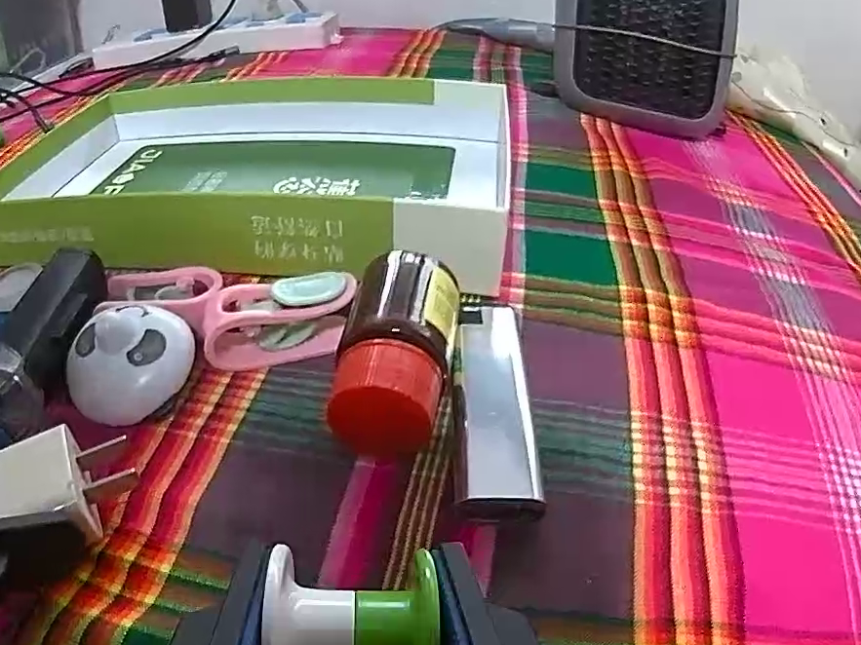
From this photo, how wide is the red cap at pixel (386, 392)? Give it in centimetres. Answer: 2.6 centimetres
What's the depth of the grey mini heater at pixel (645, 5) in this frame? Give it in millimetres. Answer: 265 millimetres
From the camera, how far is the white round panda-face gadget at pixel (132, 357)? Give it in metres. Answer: 0.169 metres
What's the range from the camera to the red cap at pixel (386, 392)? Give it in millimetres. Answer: 141 millimetres
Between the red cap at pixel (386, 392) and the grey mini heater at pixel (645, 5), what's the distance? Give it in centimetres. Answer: 31.7 centimetres
